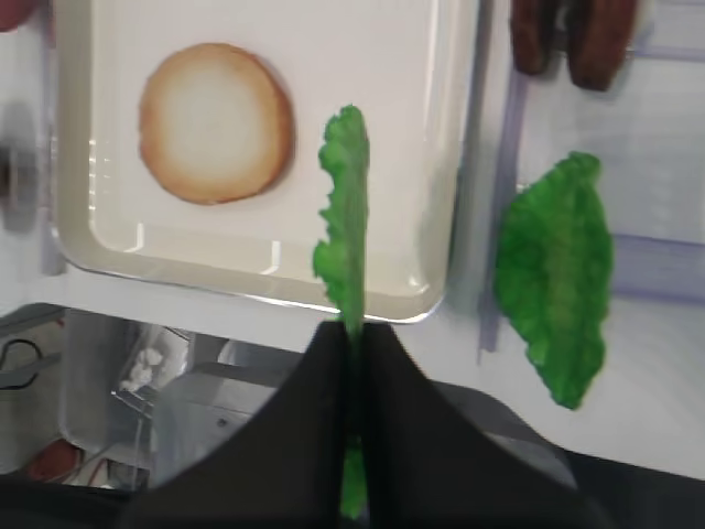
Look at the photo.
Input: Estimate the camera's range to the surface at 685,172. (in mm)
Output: 286
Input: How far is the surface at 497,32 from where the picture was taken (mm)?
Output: 298
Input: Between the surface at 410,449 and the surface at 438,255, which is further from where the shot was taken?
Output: surface at 438,255
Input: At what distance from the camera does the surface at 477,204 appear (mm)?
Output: 312
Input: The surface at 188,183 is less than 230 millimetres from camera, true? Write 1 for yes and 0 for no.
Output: 0
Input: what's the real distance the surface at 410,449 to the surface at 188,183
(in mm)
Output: 287
